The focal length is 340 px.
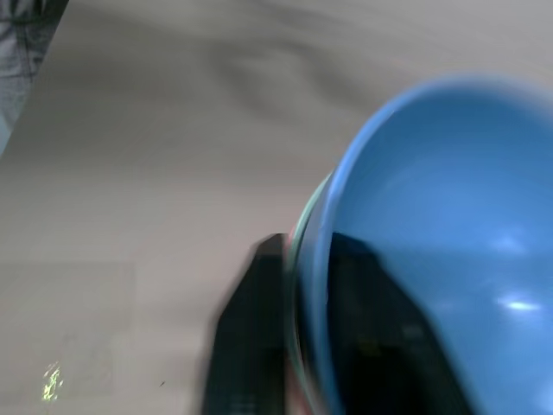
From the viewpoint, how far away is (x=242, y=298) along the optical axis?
66 millimetres

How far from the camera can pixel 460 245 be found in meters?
0.132

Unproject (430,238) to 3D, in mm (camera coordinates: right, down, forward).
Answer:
(60, 12, 127)

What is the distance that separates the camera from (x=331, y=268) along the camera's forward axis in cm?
7.0

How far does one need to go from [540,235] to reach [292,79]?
7.71 inches

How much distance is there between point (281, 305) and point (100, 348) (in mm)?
120

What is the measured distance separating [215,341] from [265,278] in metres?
0.015

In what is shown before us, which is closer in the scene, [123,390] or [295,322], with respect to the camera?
[295,322]

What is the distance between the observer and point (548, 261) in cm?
13.2

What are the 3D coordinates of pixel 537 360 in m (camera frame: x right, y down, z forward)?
(0.103, 0.059, 0.130)

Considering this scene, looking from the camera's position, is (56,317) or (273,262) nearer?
(273,262)

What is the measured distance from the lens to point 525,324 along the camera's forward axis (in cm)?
13.5

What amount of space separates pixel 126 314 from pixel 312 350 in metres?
0.118

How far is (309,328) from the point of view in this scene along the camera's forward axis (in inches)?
2.64

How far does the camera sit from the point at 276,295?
0.216ft

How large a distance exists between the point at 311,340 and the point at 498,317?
11.1cm

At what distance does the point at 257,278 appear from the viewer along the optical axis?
0.227 feet

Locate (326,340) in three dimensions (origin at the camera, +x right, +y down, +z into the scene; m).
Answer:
(0.010, 0.025, 0.064)

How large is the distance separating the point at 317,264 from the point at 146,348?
11.4 centimetres

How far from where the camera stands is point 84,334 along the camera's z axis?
0.149m
